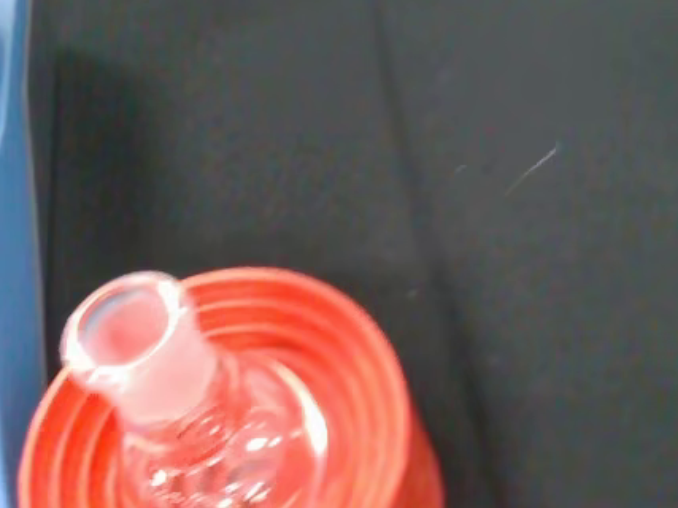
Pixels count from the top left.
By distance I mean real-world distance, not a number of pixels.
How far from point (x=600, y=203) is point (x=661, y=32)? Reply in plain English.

The 3D distance between point (x=661, y=32) and point (x=600, y=203) comes to 80 mm.

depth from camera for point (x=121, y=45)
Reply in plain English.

The range from the camera to point (x=121, y=45) is 411 mm.

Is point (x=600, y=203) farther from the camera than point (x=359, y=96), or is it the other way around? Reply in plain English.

Of point (x=600, y=203) and point (x=359, y=96), the more remote from the camera is point (x=359, y=96).

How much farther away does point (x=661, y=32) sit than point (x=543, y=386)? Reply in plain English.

Along the optical axis, point (x=661, y=32) is offset behind point (x=543, y=386) by 69 mm.

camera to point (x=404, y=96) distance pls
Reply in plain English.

The picture puts point (x=404, y=96) at a depth of 355 mm.

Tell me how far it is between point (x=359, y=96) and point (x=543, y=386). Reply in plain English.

The 3D distance between point (x=359, y=96) and point (x=543, y=386) comes to 139 mm.

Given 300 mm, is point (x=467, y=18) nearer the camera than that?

no

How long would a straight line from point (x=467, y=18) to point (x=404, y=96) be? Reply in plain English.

distance from point (x=467, y=18) to point (x=404, y=96) is roughly 45 mm

